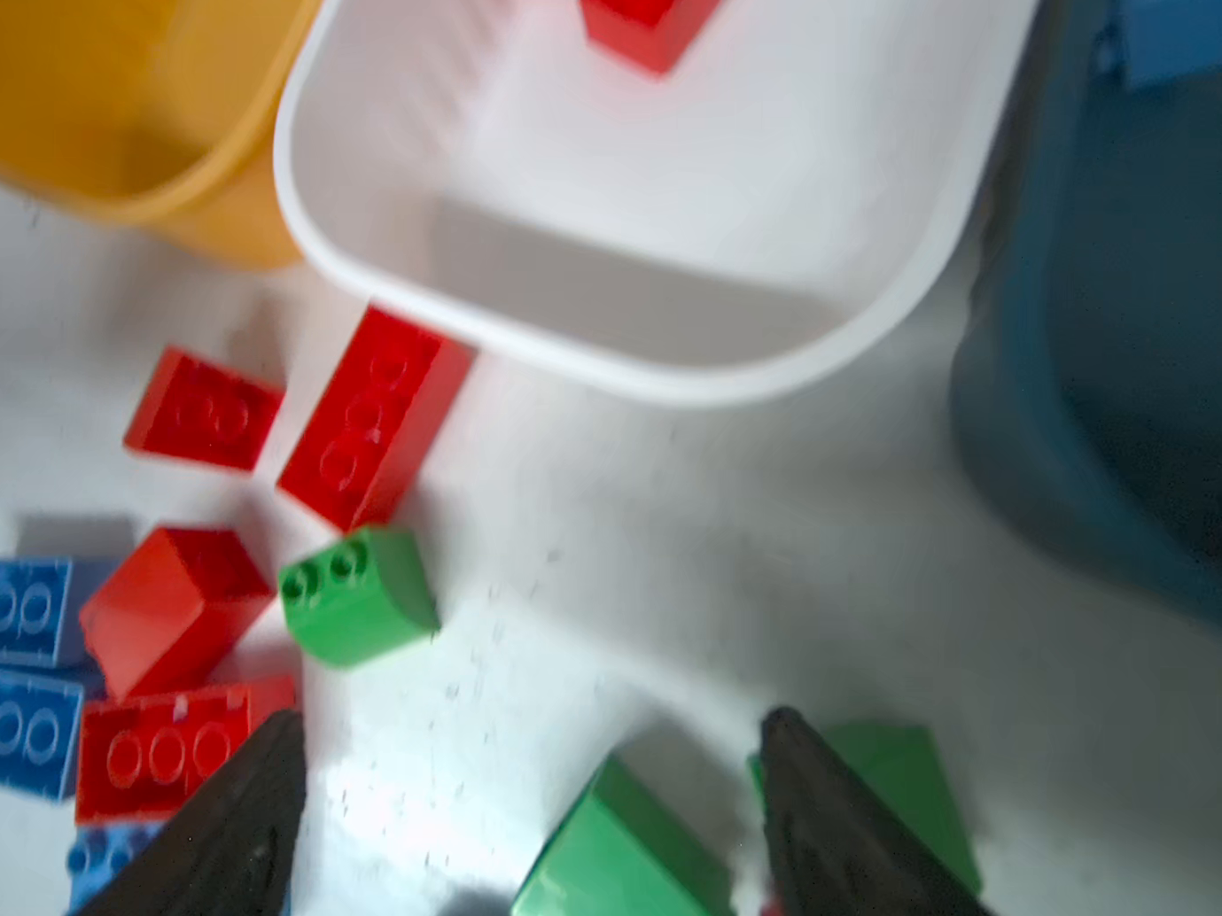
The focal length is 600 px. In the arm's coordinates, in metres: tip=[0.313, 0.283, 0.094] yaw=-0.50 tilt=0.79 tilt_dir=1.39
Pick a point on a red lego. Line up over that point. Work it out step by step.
Red lego: pixel (368, 437)
Spot straight below the gripper: (616, 664)
Offset right in the picture ≈ -0.071 m
Offset up in the picture ≈ 0.063 m
Picture right, in the arm's axes = (cos(yaw), sin(yaw)) = (cos(-0.50), sin(-0.50)) = (0.878, -0.479)
Picture up, in the arm's axes = (-sin(yaw), cos(yaw)) = (0.479, 0.878)
Move = offset right × picture right + offset up × picture up = -0.071 × (0.878, -0.479) + 0.063 × (0.479, 0.878) = (-0.032, 0.089) m
New position = tip + move = (0.313, 0.283) + (-0.032, 0.089) = (0.281, 0.372) m
Distance to move = √((-0.032)² + 0.089²) = 0.095 m
Lined up before moving (within 0.02 m)? 0.095 ≥ 0.02, so no
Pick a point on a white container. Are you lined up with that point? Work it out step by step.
White container: pixel (681, 237)
Spot straight below the gripper: (616, 664)
Offset right in the picture ≈ 0.027 m
Offset up in the picture ≈ 0.120 m
Picture right, in the arm's axes = (cos(yaw), sin(yaw)) = (cos(-0.50), sin(-0.50)) = (0.878, -0.479)
Picture up, in the arm's axes = (-sin(yaw), cos(yaw)) = (0.479, 0.878)
Move = offset right × picture right + offset up × picture up = 0.027 × (0.878, -0.479) + 0.120 × (0.479, 0.878) = (0.081, 0.092) m
New position = tip + move = (0.313, 0.283) + (0.081, 0.092) = (0.394, 0.375) m
Distance to move = √(0.081² + 0.092²) = 0.123 m
Lined up (within 0.02 m)? 0.123 ≥ 0.02, so no
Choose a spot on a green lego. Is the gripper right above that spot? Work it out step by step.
Green lego: pixel (355, 595)
Spot straight below the gripper: (616, 664)
Offset right in the picture ≈ -0.067 m
Offset up in the picture ≈ 0.018 m
Picture right, in the arm's axes = (cos(yaw), sin(yaw)) = (cos(-0.50), sin(-0.50)) = (0.878, -0.479)
Picture up, in the arm's axes = (-sin(yaw), cos(yaw)) = (0.479, 0.878)
Move = offset right × picture right + offset up × picture up = -0.067 × (0.878, -0.479) + 0.018 × (0.479, 0.878) = (-0.050, 0.048) m
New position = tip + move = (0.313, 0.283) + (-0.050, 0.048) = (0.263, 0.331) m
Distance to move = √((-0.050)² + 0.048²) = 0.069 m
Lined up (within 0.02 m)? 0.069 ≥ 0.02, so no
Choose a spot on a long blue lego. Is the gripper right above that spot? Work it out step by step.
Long blue lego: pixel (7, 607)
Spot straight below the gripper: (616, 664)
Offset right in the picture ≈ -0.214 m
Offset up in the picture ≈ 0.014 m
Picture right, in the arm's axes = (cos(yaw), sin(yaw)) = (cos(-0.50), sin(-0.50)) = (0.878, -0.479)
Picture up, in the arm's axes = (-sin(yaw), cos(yaw)) = (0.479, 0.878)
Move = offset right × picture right + offset up × picture up = -0.214 × (0.878, -0.479) + 0.014 × (0.479, 0.878) = (-0.181, 0.115) m
New position = tip + move = (0.313, 0.283) + (-0.181, 0.115) = (0.132, 0.398) m
Distance to move = √((-0.181)² + 0.115²) = 0.214 m
Lined up (within 0.02 m)? 0.214 ≥ 0.02, so no
